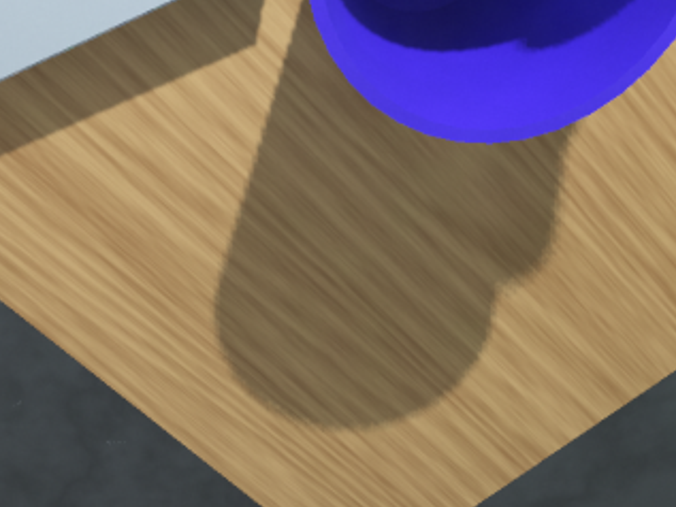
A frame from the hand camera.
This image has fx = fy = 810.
Are the camera and the surface at (429, 246) separated by more than 0.7 m? Return a boolean. false
Tell me if the surface at (150, 199) is nearer to the camera than 0.37 m. Return a boolean. true
What depth does the camera see the surface at (436, 18) at? Looks like 0.268 m.
Distance, the surface at (436, 18) to the surface at (316, 73)? It comes to 0.043 m.
between the surface at (510, 339) and the surface at (316, 73) which is further from camera The surface at (510, 339), it's more distant.
What's the camera's distance to the surface at (657, 354)? Approximately 0.341 m.
